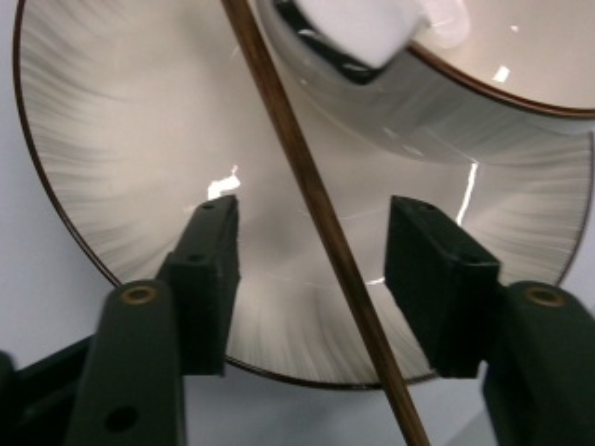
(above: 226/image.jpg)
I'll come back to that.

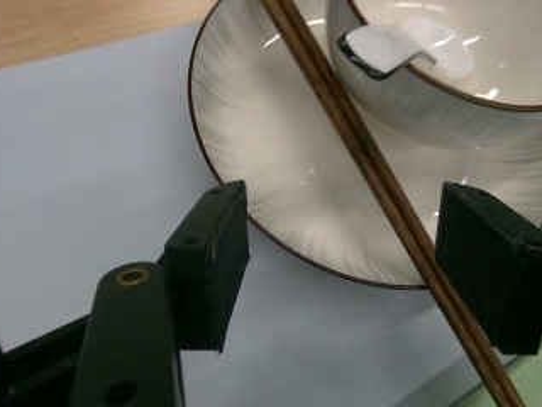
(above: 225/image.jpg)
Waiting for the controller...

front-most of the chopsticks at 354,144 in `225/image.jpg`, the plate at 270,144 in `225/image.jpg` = chopsticks
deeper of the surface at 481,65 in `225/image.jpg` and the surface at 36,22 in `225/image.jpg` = surface at 36,22 in `225/image.jpg`
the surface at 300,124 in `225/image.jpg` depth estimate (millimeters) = 186
